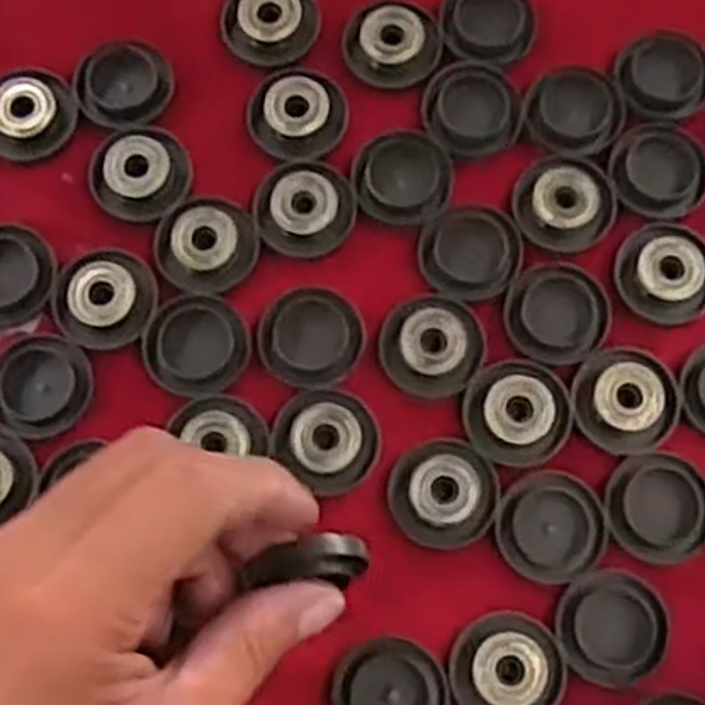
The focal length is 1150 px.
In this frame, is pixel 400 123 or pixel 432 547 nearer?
pixel 432 547

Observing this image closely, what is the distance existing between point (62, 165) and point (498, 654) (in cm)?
21.3

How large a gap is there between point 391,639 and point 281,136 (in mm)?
167

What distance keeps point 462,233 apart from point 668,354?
2.99 inches

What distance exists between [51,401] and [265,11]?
0.149 m

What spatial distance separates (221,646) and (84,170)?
6.84 inches

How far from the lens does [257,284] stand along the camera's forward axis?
371 mm

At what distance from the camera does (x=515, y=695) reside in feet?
1.082

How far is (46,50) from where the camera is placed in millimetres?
405

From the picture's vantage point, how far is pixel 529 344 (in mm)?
362

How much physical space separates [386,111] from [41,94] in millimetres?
115

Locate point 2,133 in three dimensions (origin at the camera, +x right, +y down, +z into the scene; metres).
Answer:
(-0.116, -0.073, 0.383)

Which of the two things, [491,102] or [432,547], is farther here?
[491,102]

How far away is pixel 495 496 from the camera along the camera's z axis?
1.140ft

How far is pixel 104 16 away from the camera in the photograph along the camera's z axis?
406 mm

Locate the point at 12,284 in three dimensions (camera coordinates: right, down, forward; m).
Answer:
(-0.109, -0.022, 0.371)

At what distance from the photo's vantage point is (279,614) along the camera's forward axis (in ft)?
0.996

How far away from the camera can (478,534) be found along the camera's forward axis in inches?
13.63

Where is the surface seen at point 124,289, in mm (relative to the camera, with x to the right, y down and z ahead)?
(-73, -20, 368)

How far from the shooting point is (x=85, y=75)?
38.8 centimetres
